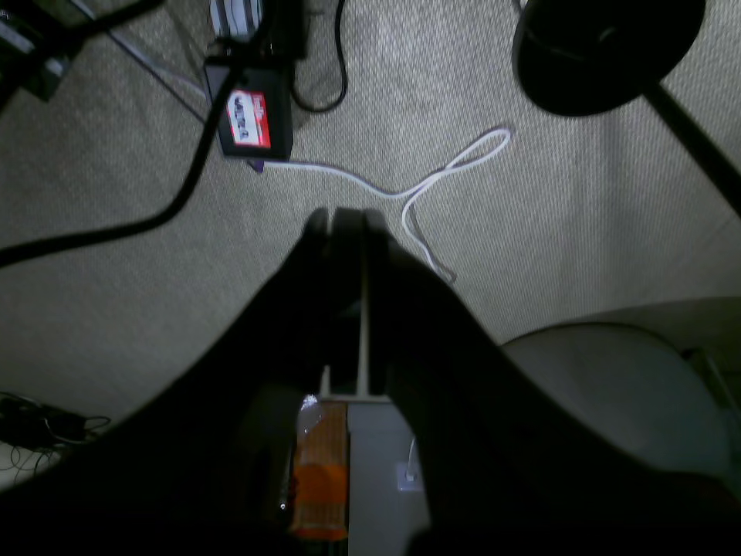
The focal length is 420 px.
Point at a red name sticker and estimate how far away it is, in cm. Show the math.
Pixel: (245, 106)
Edge pixels: (244, 91), (251, 146)
Span in pixels = sqrt((251 - 244)^2 + (146 - 91)^2) = 55 px
True span ≈ 7.2 cm
Distance = focal length * true span / span in pixels = 420 * 7.2 / 55 = 55.0 cm
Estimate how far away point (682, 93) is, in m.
0.608
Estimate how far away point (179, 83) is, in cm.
61.0
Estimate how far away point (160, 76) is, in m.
0.602
